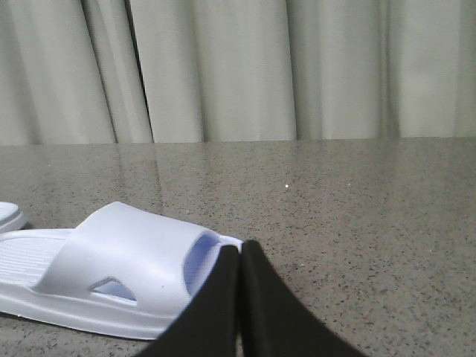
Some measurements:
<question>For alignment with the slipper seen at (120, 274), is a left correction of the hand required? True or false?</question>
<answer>true</answer>
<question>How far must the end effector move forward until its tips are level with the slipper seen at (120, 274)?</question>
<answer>3.7in</answer>
